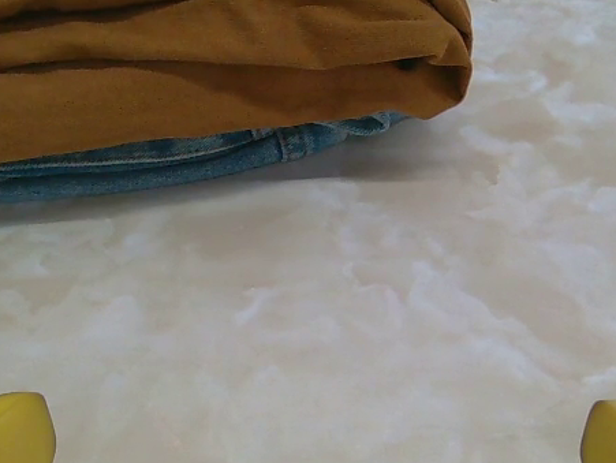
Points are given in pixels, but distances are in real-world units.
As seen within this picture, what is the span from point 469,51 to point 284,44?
7.0 centimetres

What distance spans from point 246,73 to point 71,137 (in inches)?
2.59

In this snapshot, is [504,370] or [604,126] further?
[604,126]

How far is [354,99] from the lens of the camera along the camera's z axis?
0.196 m

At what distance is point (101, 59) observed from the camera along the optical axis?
185 mm

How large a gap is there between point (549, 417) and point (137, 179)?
18.0 centimetres

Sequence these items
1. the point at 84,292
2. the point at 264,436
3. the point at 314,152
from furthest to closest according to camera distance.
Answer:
the point at 314,152, the point at 84,292, the point at 264,436

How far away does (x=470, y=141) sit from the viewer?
25.1cm

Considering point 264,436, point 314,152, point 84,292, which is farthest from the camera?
point 314,152

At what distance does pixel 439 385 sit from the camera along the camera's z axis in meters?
0.170

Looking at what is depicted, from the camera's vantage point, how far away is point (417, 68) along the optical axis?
191 mm

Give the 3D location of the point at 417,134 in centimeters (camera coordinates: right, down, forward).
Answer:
(5.2, -4.6, 25.6)

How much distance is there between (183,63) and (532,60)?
204mm

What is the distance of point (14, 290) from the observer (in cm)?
20.2

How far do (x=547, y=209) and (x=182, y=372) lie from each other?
156mm

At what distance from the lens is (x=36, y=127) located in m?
0.186

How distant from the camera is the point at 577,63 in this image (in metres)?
0.293

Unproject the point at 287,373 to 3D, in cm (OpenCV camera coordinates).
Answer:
(-0.7, 4.6, 17.5)

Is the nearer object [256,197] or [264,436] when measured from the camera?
[264,436]

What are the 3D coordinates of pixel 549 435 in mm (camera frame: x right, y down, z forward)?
(71, 60, 157)

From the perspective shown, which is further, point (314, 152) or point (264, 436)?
point (314, 152)

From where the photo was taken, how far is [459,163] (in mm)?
240

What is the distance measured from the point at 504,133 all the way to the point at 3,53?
211mm
